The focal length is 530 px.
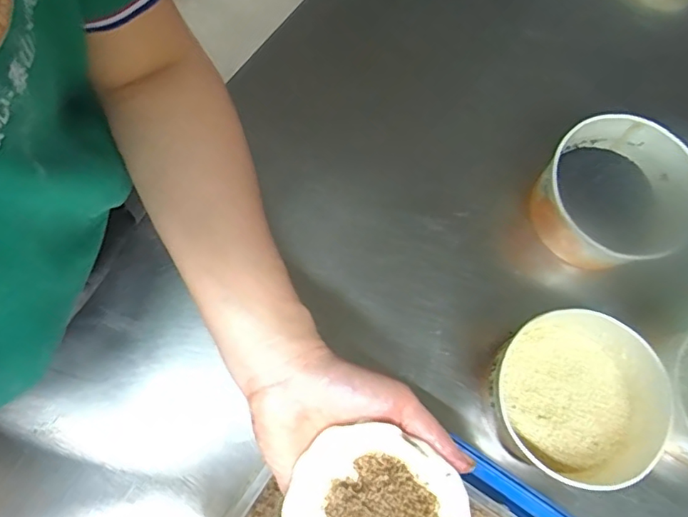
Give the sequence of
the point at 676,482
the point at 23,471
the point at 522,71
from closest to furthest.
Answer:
the point at 23,471
the point at 676,482
the point at 522,71

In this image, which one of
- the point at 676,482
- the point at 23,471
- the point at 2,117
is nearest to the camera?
the point at 2,117

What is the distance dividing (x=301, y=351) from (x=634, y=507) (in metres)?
0.343

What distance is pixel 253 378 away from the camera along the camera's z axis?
0.986 feet

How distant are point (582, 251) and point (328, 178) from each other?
23.8cm

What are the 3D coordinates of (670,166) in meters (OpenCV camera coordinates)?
(0.298, -0.084, 0.501)

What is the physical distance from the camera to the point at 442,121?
1.831ft

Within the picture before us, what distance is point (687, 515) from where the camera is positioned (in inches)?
18.30

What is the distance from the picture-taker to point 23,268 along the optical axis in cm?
25.4

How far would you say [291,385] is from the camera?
0.975 feet

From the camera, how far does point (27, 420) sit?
432mm

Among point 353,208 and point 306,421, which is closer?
point 306,421

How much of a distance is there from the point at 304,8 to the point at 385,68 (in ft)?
0.350

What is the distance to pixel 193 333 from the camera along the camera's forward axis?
46.6cm

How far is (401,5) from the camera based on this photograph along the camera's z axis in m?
0.589

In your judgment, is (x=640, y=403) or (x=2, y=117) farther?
(x=640, y=403)

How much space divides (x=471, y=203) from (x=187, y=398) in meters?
0.320

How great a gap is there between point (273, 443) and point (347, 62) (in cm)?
41.7

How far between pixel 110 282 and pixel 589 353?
0.424 metres

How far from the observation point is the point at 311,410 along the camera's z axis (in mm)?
297

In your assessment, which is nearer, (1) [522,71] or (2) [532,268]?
(2) [532,268]

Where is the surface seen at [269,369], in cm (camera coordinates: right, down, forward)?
(-4.2, 6.3, 29.9)

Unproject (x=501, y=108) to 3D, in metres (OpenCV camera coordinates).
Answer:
(0.163, -0.155, 0.561)
